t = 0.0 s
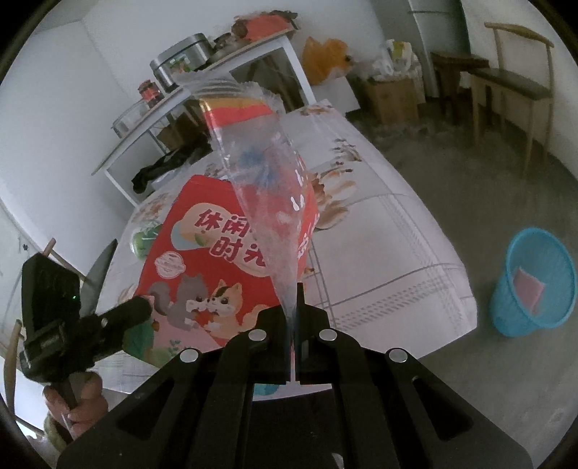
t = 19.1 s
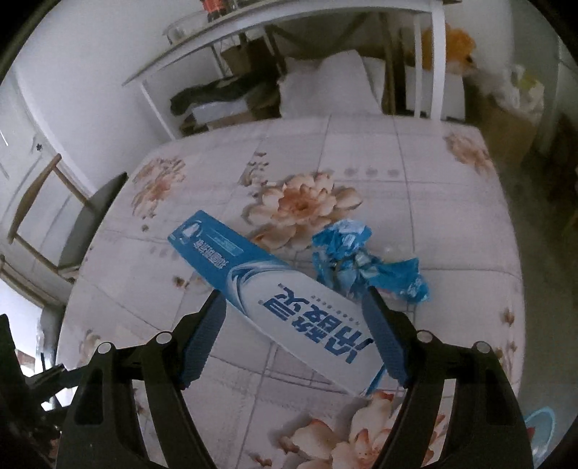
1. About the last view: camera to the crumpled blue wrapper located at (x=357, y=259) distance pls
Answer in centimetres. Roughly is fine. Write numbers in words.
Fourteen centimetres.
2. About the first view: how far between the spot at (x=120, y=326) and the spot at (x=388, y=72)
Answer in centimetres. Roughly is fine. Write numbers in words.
One hundred forty-nine centimetres.
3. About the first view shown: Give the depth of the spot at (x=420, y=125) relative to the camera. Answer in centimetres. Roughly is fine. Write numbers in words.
One hundred four centimetres.
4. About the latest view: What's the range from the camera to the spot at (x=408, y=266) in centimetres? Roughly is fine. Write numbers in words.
Thirteen centimetres.
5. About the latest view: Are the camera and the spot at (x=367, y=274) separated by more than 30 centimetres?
No.
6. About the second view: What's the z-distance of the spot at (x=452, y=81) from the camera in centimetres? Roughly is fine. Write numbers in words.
Seventy-four centimetres.
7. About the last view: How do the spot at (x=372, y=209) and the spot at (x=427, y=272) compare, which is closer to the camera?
The spot at (x=427, y=272).
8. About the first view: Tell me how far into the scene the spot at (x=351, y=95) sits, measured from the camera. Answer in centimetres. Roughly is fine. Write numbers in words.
One hundred twenty-six centimetres.
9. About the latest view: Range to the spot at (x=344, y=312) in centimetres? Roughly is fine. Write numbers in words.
Thirteen centimetres.
